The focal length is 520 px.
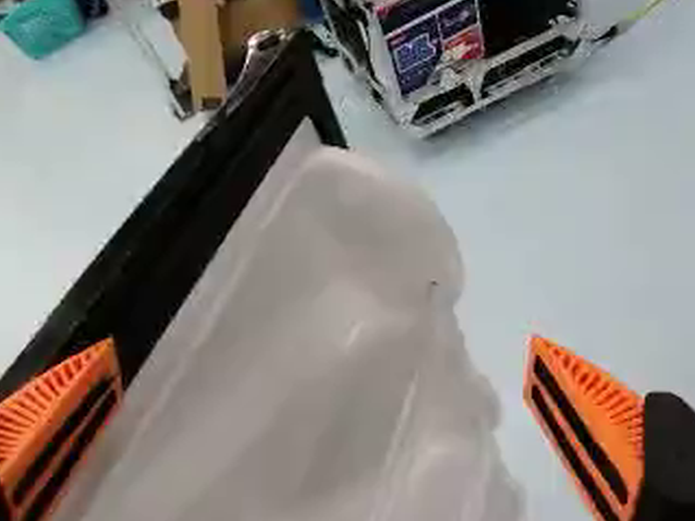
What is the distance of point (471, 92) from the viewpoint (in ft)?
4.631

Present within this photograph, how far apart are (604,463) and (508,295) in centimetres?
98.7

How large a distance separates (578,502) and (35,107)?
10.433 feet

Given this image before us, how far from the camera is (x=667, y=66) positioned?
138.4 centimetres

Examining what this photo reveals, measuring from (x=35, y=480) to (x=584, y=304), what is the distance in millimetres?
1034

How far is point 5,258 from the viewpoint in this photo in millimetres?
1830

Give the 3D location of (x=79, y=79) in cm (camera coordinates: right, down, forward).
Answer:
(-156.6, -105.6, 290.4)

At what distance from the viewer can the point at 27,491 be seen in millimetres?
126

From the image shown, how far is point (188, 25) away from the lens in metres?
1.839

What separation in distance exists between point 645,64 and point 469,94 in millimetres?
476

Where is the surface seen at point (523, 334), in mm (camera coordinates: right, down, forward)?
(334, 140, 1018)

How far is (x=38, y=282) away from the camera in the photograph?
1.660 meters

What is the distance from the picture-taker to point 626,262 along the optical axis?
1049 millimetres

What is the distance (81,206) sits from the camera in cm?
191.9

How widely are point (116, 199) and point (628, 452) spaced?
1989 millimetres

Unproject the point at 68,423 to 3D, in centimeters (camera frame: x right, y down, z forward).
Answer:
(-8.0, 4.7, 14.6)

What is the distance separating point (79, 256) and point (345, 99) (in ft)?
3.455

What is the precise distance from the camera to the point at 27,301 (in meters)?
1.604
